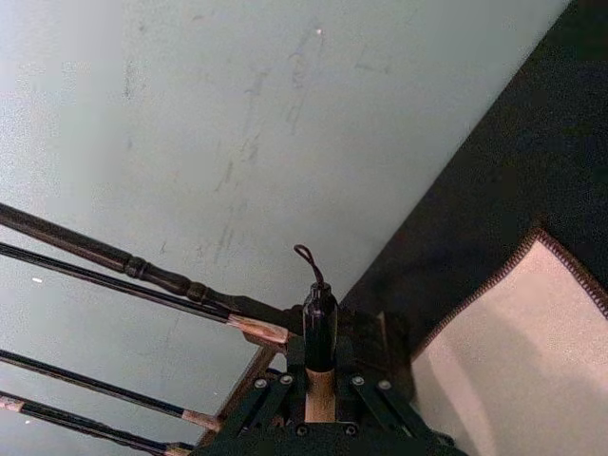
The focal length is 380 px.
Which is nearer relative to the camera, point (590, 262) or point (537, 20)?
point (590, 262)

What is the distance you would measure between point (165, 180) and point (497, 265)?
0.31 metres

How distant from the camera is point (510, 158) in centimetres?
25.6

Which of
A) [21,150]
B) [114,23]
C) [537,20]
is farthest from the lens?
[21,150]

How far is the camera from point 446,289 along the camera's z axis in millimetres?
266

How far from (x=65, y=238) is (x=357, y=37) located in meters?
0.25

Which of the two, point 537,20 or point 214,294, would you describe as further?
point 537,20

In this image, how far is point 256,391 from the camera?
0.410 ft

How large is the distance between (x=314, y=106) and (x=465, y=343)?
220mm

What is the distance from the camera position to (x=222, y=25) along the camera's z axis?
292mm

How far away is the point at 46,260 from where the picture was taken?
21.8 centimetres

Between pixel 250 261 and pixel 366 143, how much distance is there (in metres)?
0.19

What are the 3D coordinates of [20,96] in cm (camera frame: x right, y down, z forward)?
(-25.6, -12.0, 33.7)

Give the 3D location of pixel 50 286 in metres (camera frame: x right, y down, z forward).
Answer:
(-0.329, 0.076, 0.486)

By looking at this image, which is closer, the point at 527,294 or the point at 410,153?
the point at 527,294

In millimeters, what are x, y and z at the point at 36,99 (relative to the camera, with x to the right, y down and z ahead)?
(-241, -118, 337)

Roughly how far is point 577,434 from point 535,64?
242 mm

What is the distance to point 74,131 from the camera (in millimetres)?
354

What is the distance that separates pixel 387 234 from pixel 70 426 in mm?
357

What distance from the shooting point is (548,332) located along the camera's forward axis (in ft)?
0.58

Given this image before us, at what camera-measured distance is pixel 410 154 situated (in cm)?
34.3

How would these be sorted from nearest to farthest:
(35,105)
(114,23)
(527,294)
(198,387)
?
(527,294) < (114,23) < (35,105) < (198,387)

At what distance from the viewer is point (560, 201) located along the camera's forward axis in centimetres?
20.2
